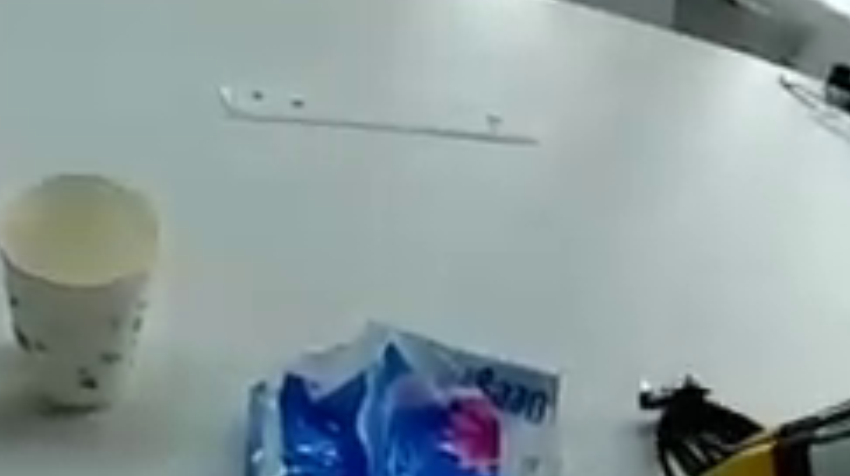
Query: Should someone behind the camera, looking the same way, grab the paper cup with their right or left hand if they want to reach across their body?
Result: right
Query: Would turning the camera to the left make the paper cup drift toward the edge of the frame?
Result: no
